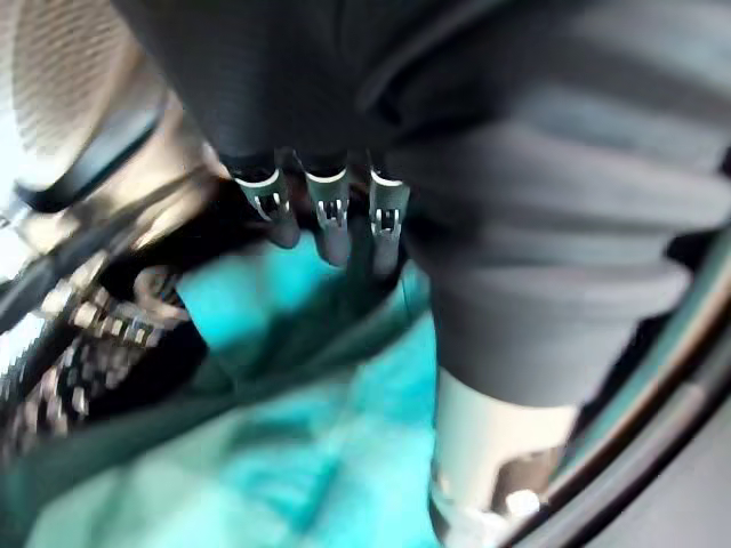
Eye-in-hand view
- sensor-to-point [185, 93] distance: 8.4 cm
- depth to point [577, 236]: 6.1 cm
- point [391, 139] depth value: 7.3 cm
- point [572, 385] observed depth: 8.1 cm
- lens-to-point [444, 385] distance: 10.3 cm
